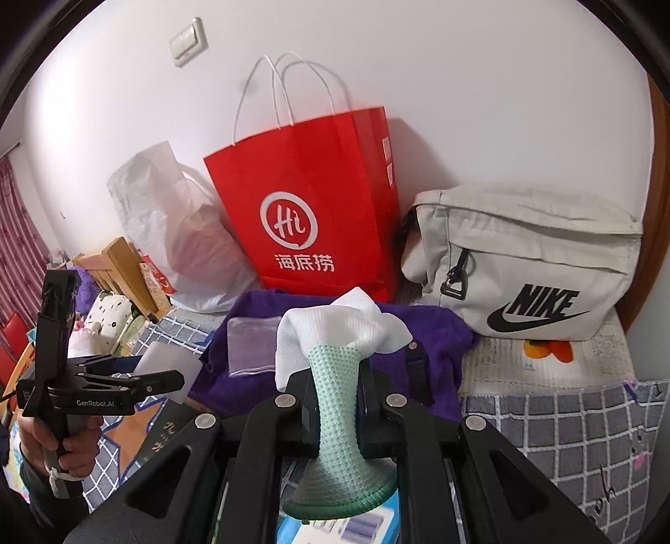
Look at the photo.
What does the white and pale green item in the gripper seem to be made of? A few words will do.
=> Soft, textured fabric
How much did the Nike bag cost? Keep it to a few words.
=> Can't tell from the photo.
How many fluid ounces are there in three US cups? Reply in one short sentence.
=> Three US cups equal 24 US fluid ounces.
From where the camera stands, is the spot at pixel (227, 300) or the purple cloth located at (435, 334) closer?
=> purple cloth located at (435, 334)
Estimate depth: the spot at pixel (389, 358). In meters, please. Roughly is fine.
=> 0.31
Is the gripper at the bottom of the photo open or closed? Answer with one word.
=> Closed
